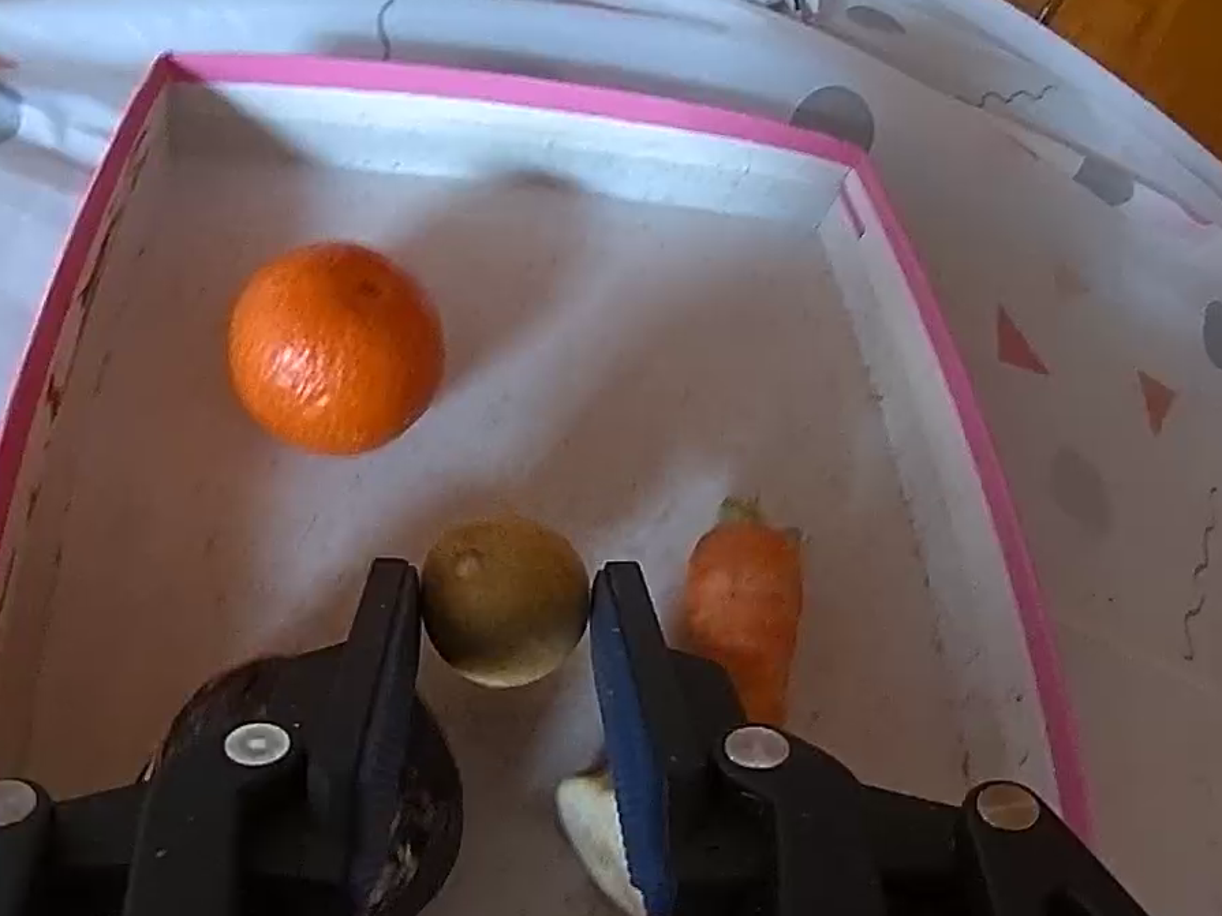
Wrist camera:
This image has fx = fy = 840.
The span of the smaller orange located at (x=336, y=346) from edge to edge is 4 centimetres.
In this image, the depth of the smaller orange located at (x=336, y=346) is roughly 14 centimetres.
